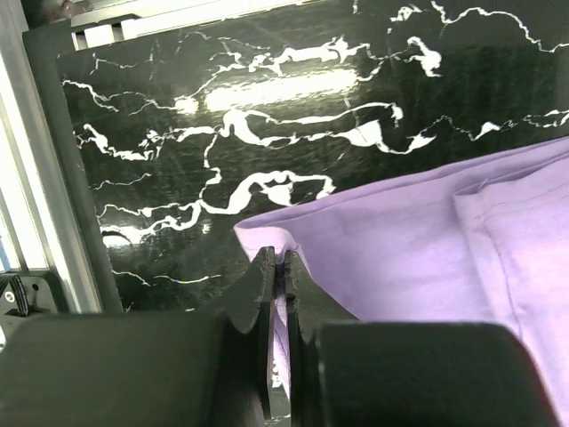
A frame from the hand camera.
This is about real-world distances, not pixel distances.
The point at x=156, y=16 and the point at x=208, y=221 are 13.4 cm apart.
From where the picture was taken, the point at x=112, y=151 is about 23.6 cm away.
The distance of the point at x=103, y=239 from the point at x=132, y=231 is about 3.0 cm.
